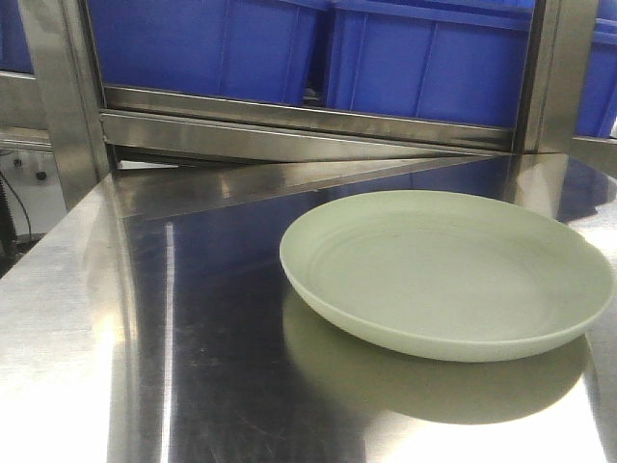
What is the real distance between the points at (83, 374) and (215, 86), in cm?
54.8
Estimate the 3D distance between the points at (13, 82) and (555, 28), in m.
0.708
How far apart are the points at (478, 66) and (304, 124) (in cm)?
27.1
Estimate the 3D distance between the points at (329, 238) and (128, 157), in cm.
42.4
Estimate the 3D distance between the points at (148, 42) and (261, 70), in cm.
16.6
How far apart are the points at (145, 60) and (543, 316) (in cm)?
63.0
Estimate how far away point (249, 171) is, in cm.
65.3
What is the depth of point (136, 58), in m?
0.691
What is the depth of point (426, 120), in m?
0.697
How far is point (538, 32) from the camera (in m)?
0.615
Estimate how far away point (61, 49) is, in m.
0.565
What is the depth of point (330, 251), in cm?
39.5
